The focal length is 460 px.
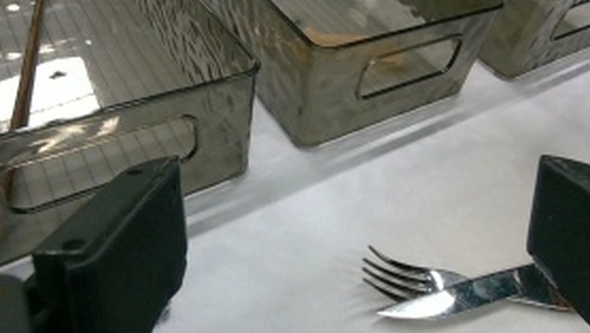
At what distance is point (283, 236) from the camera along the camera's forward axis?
0.805 ft

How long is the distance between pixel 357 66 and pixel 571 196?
0.183m

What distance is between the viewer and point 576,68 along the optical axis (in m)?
0.392

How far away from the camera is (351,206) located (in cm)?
26.3

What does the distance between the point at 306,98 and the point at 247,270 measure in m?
0.098

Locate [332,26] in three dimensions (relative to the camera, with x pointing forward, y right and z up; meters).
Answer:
(0.387, 0.032, 0.120)

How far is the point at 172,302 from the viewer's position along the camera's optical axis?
21.6cm

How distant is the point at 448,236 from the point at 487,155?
7.9cm

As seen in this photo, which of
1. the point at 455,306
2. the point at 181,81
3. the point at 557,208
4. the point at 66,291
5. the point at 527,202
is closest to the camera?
the point at 66,291

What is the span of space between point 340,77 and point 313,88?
1.7cm

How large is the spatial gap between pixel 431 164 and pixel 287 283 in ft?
0.415

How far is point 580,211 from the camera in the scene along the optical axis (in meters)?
0.079

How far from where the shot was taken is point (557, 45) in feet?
1.210

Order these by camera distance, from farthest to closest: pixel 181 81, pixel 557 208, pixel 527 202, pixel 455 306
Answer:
pixel 181 81 > pixel 527 202 > pixel 455 306 > pixel 557 208

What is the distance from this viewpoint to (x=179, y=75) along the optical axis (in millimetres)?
316

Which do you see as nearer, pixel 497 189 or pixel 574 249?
pixel 574 249

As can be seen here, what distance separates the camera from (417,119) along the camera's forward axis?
0.320m

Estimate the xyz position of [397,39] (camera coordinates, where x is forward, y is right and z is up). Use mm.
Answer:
(252, 58, 72)

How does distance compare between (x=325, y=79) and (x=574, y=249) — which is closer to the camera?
(x=574, y=249)

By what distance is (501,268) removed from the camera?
245mm

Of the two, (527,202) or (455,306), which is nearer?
(455,306)

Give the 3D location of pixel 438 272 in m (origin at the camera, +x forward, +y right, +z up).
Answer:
(0.238, 0.075, -0.055)

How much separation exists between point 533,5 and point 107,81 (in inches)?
11.96
